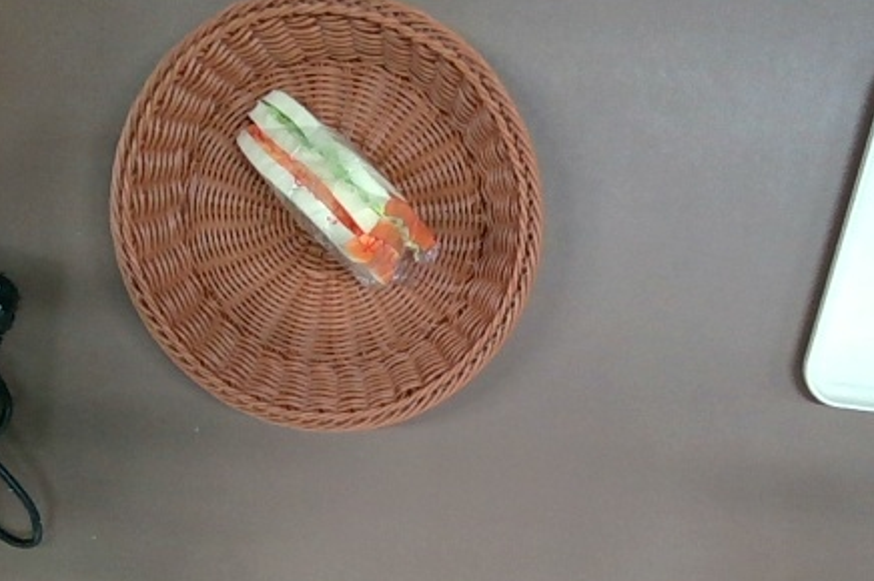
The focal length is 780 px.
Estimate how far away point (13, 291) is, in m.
0.584
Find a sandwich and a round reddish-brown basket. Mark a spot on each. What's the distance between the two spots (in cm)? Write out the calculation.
Sandwich: at (331, 191), depth ≈ 46.4 cm
Round reddish-brown basket: at (199, 295), depth ≈ 57.4 cm
Gap in the image plane ≈ 11.9 cm
Depth gap = 57.4 - 46.4 = 11.0 cm
Distance = sqrt(gap in the image plane^2 + depth gap^2) = sqrt(11.9^2 + 11.0^2) = 16.2 cm
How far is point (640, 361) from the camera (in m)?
0.608
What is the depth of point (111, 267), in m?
0.589
